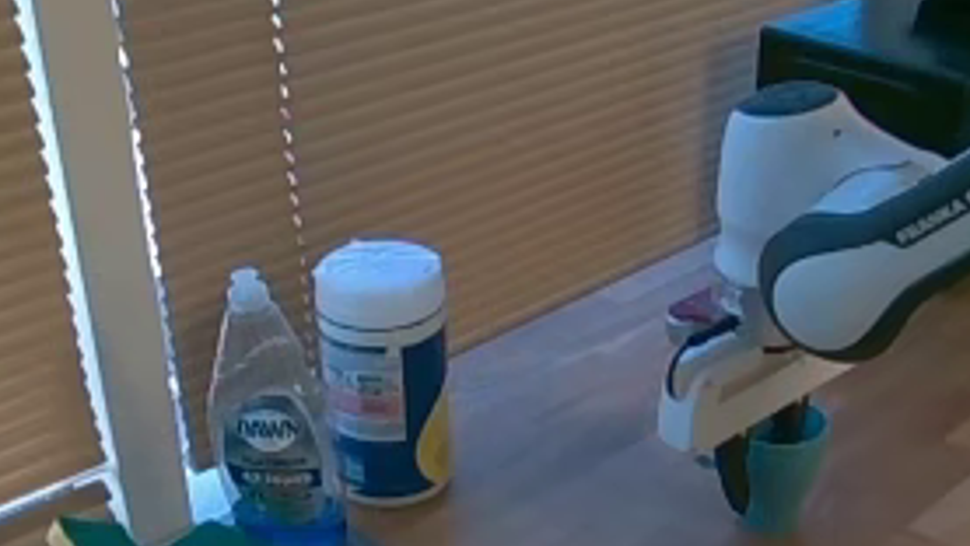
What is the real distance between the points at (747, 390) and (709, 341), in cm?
5.8
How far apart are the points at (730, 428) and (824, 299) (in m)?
0.21
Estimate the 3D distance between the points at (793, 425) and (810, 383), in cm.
4.4
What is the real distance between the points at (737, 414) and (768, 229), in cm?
15.3
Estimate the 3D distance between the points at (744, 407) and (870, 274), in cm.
22.6
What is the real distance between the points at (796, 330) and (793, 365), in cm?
18.9
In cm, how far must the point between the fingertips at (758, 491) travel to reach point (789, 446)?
4.7
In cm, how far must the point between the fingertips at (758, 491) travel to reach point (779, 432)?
5.2
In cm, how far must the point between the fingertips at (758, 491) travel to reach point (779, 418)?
6.4
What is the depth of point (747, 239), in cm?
97.6
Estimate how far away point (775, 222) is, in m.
0.96
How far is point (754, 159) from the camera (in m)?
0.94
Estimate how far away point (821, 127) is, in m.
0.92
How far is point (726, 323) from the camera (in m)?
1.01
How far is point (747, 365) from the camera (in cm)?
102.8
